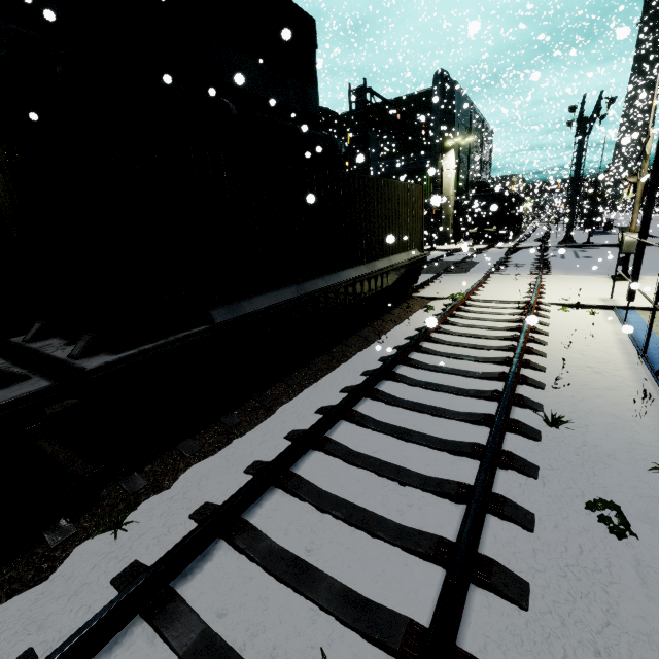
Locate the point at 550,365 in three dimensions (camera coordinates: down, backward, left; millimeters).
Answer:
(689, -6395, -4286)

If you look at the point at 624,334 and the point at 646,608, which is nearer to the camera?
the point at 646,608

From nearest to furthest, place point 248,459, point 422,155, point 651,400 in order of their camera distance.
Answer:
point 248,459 → point 651,400 → point 422,155

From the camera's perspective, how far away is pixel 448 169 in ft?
109

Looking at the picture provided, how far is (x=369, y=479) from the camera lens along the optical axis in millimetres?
3822

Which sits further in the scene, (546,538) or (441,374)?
(441,374)

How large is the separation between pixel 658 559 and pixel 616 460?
4.45 feet

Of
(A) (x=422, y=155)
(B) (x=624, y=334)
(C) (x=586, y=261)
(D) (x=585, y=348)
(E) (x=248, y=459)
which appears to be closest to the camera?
(E) (x=248, y=459)

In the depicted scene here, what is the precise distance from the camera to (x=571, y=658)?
2203mm

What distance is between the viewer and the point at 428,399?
547 cm

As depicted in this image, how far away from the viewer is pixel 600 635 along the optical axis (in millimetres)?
2350

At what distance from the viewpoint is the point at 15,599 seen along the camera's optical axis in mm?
2904

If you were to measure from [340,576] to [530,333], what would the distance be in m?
7.38

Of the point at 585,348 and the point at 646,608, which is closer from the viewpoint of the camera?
the point at 646,608

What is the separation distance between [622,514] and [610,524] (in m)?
0.17

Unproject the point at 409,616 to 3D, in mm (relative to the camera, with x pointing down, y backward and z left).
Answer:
(2137, -2455, -595)

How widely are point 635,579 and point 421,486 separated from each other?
178 centimetres

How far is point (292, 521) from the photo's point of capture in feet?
11.0

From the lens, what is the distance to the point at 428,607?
8.23ft

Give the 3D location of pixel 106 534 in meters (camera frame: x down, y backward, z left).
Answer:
(2.17, -3.49, 2.36)

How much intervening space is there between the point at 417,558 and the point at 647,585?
71.0 inches

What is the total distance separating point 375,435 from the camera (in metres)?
4.64

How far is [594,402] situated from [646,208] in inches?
300
